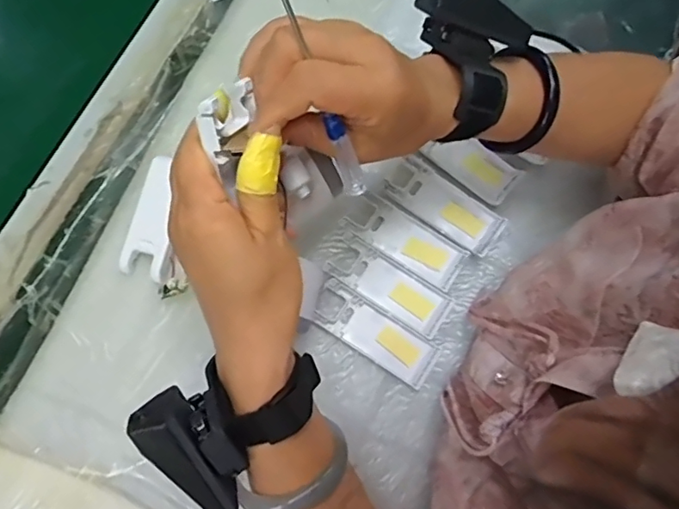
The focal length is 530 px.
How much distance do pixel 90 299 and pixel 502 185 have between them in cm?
35.7

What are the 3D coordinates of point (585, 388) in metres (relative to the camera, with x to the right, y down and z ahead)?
(0.123, 0.067, 0.267)

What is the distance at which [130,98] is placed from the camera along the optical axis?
0.479 metres

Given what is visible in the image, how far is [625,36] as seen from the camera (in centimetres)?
49.4

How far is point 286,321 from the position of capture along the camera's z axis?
0.892 ft

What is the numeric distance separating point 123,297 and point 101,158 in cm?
12.5

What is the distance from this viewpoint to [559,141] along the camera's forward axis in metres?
0.391

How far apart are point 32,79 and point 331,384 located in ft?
3.250

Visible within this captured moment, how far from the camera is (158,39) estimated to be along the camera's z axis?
19.11 inches

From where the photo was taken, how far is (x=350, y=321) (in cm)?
43.8

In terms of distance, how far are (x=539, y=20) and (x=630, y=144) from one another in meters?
0.201

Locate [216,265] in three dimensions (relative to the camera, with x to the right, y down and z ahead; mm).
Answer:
(-59, 5, 257)

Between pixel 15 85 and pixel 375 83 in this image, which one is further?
pixel 15 85

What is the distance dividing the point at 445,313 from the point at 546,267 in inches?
3.78

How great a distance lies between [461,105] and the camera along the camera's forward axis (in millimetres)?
312

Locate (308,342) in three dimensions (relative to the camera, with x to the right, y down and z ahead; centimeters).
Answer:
(-2.6, 7.3, 43.9)

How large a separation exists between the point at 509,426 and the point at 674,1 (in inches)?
17.46

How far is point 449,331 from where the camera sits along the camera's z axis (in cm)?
43.8

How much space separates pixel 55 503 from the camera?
1.328 ft

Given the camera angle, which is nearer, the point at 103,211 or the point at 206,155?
the point at 206,155

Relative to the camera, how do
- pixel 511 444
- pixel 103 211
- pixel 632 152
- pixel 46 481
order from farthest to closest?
pixel 103 211
pixel 46 481
pixel 632 152
pixel 511 444

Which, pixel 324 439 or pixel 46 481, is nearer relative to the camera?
pixel 324 439

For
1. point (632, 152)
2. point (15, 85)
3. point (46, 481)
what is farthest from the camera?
point (15, 85)
